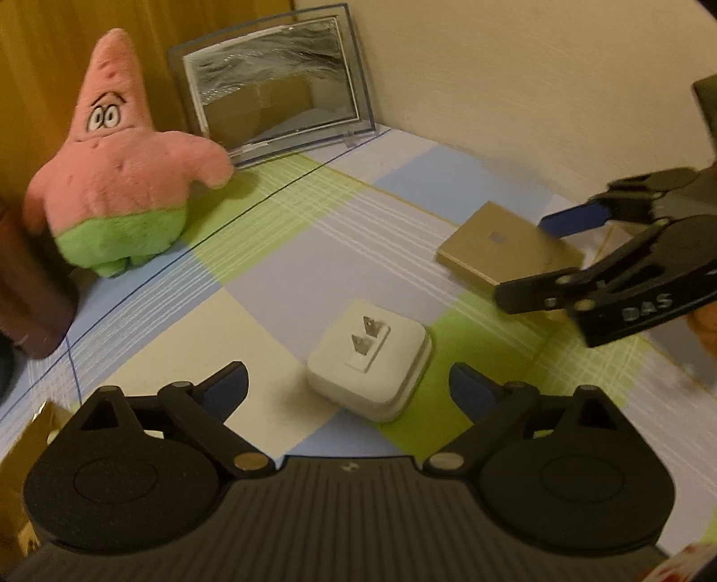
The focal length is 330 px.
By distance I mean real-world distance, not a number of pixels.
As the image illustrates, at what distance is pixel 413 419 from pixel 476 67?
0.33m

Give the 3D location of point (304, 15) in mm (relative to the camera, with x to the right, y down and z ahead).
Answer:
(-52, -314, 294)

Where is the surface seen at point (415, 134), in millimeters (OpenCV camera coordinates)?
(85, -193, 394)

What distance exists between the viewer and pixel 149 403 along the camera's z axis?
0.267 ft

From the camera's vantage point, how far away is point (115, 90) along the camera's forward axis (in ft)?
0.73

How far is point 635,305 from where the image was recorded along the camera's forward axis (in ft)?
0.30

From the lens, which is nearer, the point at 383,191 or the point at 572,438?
the point at 572,438

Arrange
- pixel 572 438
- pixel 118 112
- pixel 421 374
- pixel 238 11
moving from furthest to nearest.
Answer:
1. pixel 238 11
2. pixel 118 112
3. pixel 421 374
4. pixel 572 438

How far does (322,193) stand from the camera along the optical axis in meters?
0.33

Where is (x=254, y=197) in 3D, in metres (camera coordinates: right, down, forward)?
(-0.102, -0.093, 0.340)

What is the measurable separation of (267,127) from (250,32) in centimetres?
12.4

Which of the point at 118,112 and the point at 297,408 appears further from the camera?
the point at 118,112

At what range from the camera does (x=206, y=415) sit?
7.7cm

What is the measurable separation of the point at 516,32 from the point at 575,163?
0.14m

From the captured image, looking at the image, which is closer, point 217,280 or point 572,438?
point 572,438

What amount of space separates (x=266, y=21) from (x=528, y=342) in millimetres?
418

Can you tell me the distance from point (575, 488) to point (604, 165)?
31.7 centimetres

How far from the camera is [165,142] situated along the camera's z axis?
0.26 metres

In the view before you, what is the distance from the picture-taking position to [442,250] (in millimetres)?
195

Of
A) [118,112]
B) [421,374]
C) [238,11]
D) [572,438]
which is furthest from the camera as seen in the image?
[238,11]

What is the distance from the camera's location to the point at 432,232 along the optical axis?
0.28 metres

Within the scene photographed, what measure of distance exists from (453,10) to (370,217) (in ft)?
0.78

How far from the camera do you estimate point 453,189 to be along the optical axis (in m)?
0.31
